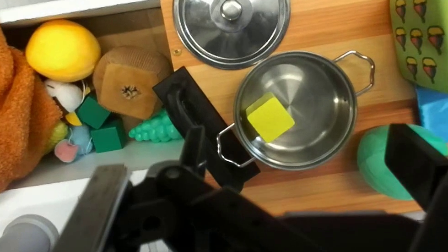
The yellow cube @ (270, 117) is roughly 33 millimetres across.
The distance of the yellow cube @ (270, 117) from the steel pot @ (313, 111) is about 49 millimetres.
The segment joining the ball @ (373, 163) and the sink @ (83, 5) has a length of 293 millimetres.
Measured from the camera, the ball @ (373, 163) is 292 millimetres away.
